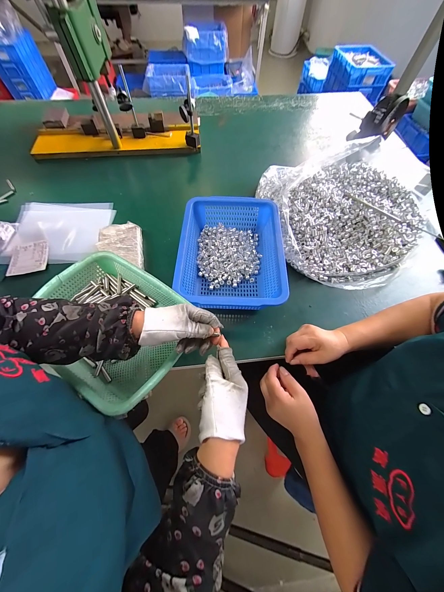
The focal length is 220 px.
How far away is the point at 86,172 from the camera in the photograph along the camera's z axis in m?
0.82

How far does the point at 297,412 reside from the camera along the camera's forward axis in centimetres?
38.3

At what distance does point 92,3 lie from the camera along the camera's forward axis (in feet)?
2.03

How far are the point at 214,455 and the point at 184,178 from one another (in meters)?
0.83

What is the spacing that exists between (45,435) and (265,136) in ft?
3.62

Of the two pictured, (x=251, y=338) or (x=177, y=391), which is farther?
(x=177, y=391)

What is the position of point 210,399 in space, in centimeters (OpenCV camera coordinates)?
(-1.4, 12.1, 25.9)

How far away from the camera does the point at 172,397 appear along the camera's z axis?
106.2cm

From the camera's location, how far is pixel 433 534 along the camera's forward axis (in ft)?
0.67

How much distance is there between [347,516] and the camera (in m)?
0.32

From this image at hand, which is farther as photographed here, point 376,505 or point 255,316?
point 255,316

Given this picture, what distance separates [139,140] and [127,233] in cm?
52.7

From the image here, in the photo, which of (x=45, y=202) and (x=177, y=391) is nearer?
(x=45, y=202)

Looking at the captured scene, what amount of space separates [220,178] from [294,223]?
36.2 centimetres

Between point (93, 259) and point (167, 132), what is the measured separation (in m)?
0.71

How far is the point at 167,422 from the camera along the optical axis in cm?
103.0

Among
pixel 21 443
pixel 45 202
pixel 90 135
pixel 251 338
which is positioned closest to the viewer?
pixel 21 443

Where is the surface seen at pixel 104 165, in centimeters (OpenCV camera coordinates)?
(-43.5, -48.2, 81.7)

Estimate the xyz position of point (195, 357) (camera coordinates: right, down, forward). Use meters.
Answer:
(-0.055, 0.129, 0.462)

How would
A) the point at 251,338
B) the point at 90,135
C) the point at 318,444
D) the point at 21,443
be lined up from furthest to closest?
the point at 90,135 > the point at 251,338 > the point at 318,444 > the point at 21,443

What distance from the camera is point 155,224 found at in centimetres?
69.3

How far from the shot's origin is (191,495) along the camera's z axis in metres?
0.23

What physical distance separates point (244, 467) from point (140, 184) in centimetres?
125.6
